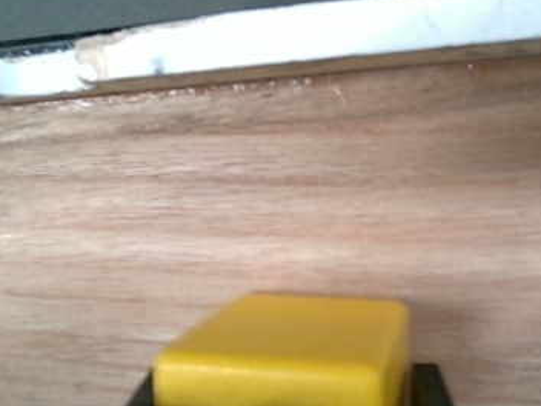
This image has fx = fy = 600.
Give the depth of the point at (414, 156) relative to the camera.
About 16.2 centimeters from the camera.
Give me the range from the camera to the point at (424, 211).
Looks like 16.5 centimeters.
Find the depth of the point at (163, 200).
Around 18.0 centimeters.
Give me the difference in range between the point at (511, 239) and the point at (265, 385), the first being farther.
The point at (511, 239) sits 4.4 centimeters further back.
